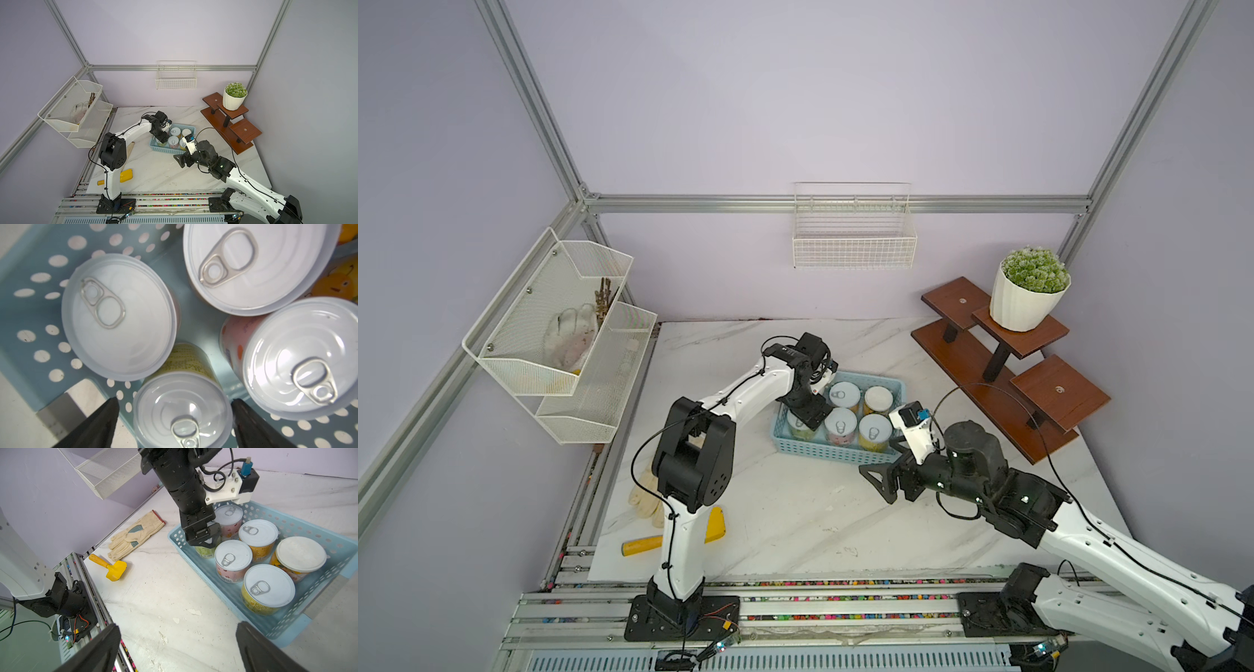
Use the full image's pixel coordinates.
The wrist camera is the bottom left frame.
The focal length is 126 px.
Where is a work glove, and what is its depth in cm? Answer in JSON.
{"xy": [133, 535], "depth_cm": 49.6}
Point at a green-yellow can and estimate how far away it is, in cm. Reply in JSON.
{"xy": [205, 552], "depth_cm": 33.5}
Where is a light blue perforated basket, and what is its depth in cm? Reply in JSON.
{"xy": [313, 591], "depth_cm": 20.9}
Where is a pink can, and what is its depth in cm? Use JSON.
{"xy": [229, 514], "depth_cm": 33.5}
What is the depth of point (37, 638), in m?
0.399
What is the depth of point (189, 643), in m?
0.268
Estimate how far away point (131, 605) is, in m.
0.359
